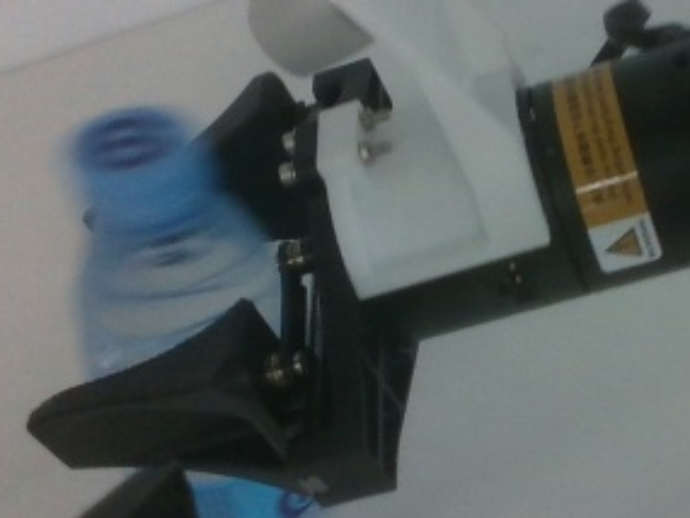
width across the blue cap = 29mm
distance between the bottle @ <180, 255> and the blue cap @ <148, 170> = 23mm
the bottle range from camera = 274mm
